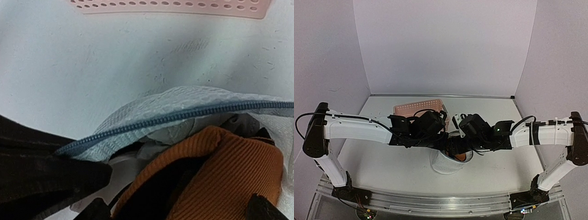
Question: how about the orange ribbed bra @ x=225, y=191, up or down from the gripper's centerline in the gripper cam?
Answer: up

Question: Quick one: lateral offset from the jaws to the orange ribbed bra @ x=225, y=191?
Answer: right: 0.020 metres

